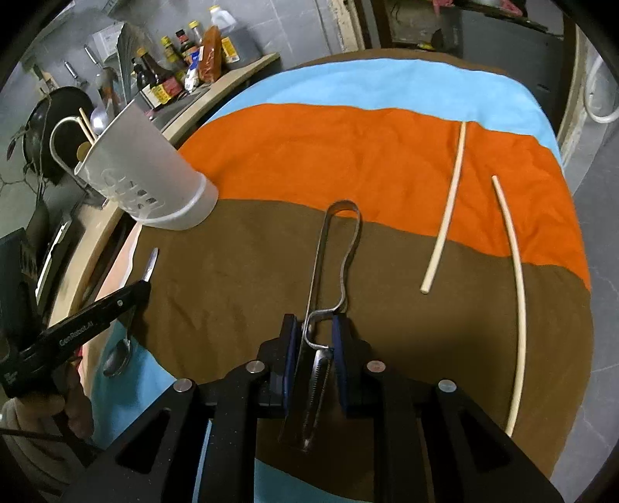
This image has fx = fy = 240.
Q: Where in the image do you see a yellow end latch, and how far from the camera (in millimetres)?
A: I can't see the yellow end latch here.
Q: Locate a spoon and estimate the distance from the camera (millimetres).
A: column 148, row 264, 202 mm
